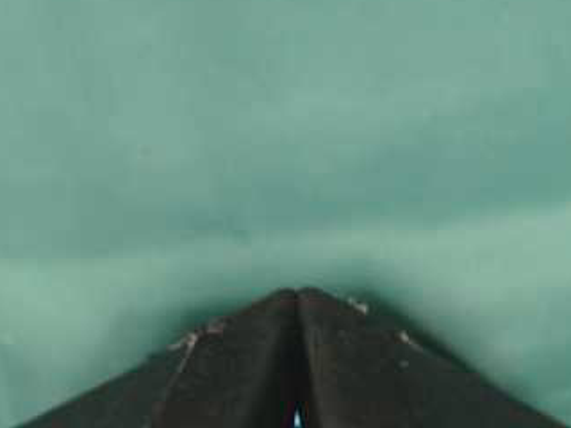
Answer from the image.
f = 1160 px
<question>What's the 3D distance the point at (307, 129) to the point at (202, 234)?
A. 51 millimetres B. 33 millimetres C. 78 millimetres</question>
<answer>A. 51 millimetres</answer>
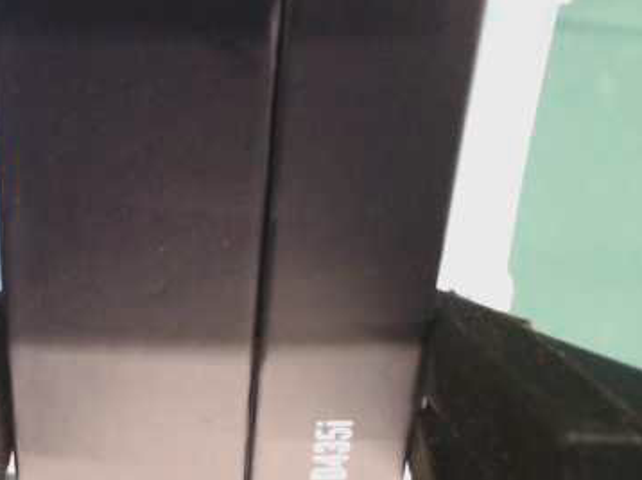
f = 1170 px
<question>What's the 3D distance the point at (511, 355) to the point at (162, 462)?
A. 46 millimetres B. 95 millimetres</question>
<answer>A. 46 millimetres</answer>
